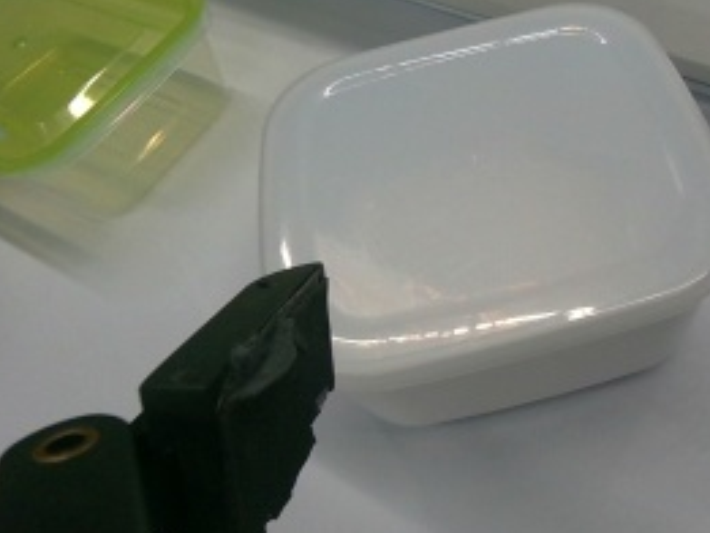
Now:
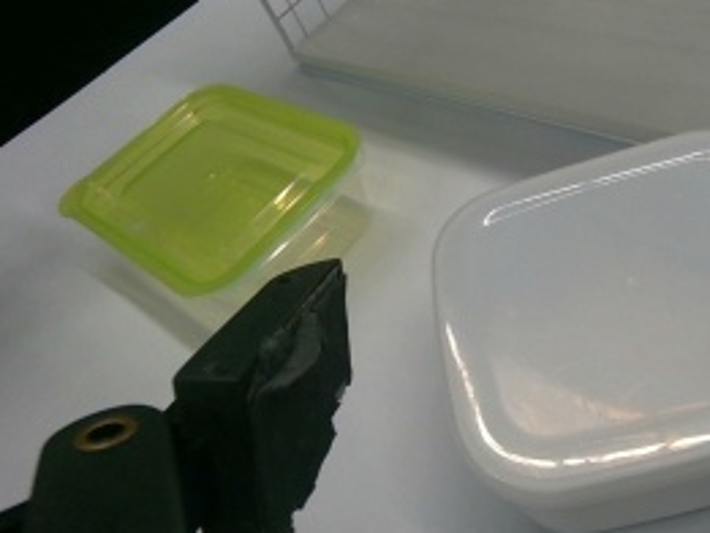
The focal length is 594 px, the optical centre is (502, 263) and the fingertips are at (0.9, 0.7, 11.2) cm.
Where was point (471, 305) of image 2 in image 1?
[301, 183]
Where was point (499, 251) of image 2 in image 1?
[336, 126]
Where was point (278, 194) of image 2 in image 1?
[107, 63]
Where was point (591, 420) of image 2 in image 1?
[414, 299]
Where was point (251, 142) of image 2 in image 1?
[70, 6]
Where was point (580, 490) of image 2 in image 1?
[401, 372]
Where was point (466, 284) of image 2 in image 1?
[296, 159]
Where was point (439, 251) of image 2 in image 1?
[270, 125]
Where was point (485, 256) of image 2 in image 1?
[321, 132]
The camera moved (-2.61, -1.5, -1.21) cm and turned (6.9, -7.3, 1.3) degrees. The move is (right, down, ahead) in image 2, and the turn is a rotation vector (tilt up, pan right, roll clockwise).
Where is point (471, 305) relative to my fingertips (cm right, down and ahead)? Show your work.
Match in image 1: (301, 183)
Lens distortion: small
Corrected for the turn = (301, 183) rotated by (-6.9, 7.3, -1.3) degrees = (383, 260)
Shift in x = 383 − 471 = -88 px
Pixels from centre = 383 − 502 = -119 px
Depth = (focal length × move right − pixels from centre × move ahead) ÷ shift = (594 × (-2.61) − (-119) × (-1.21)) ÷ (-88) = (-1550.34 − 143.99) ÷ (-88) = -1694.33 ÷ (-88) = 19.3 cm
Right of the camera = (x − centre x) × depth ÷ focal length = (471 − 502) × 19.3 ÷ 594 = -1.0 cm
Down from the camera = (y − centre y) × depth ÷ focal length = (305 − 263) × 19.3 ÷ 594 = 1.4 cm
From the fingertips = (right, down, depth) − fingertips = (-1.0, 1.4, 19.3) − (0.9, 0.7, 11.2) = (-1.9, 0.7, 8.1) cm
Between the fingers? no
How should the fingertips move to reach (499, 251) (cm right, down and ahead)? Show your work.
Match in image 1: (336, 126)
Lens distortion: small
Corrected for the turn = (336, 126) rotated by (-6.9, 7.3, -1.3) degrees = (416, 205)
Shift in x = 416 − 499 = -83 px
Pixels from centre = 416 − 502 = -86 px
Depth = (focal length × move right − pixels from centre × move ahead) ÷ shift = (594 × (-2.61) − (-86) × (-1.21)) ÷ (-83) = (-1550.34 − 104.06) ÷ (-83) = -1654.4 ÷ (-83) = 19.9 cm
Right of the camera = (x − centre x) × depth ÷ focal length = (499 − 502) × 19.9 ÷ 594 = -0.1 cm
Down from the camera = (y − centre y) × depth ÷ focal length = (251 − 263) × 19.9 ÷ 594 = -0.4 cm
From the fingertips = (right, down, depth) − fingertips = (-0.1, -0.4, 19.9) − (0.9, 0.7, 11.2) = (-1.0, -1.1, 8.7) cm
Between the fingers? no
